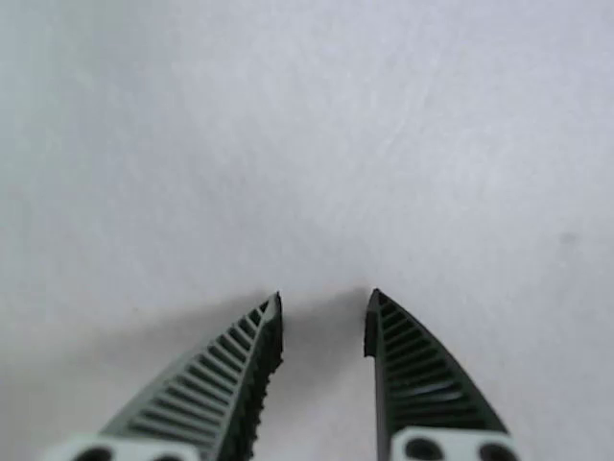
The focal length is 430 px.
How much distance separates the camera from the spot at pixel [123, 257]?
About 13.2cm.
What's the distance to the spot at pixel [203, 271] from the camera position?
About 13.4cm.
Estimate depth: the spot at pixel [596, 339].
About 14.6cm.
